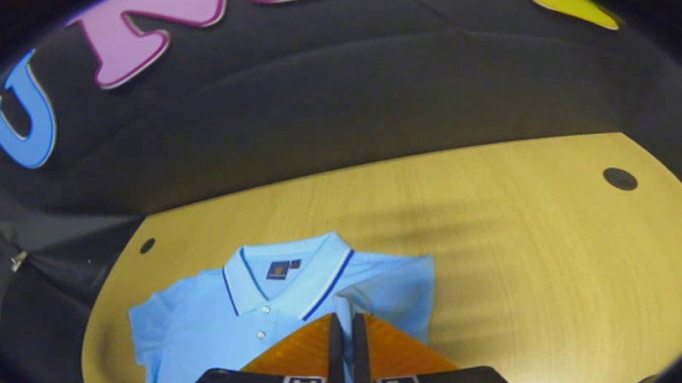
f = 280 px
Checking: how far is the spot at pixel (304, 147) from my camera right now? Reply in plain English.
Roughly 0.417 m.
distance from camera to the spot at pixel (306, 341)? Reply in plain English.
0.102 m, roughly.
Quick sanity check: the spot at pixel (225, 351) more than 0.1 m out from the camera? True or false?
True.
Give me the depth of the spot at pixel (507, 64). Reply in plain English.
Around 0.264 m.
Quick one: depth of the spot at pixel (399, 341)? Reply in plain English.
Its depth is about 0.101 m.
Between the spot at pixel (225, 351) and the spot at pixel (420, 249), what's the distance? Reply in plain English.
Close to 0.264 m.
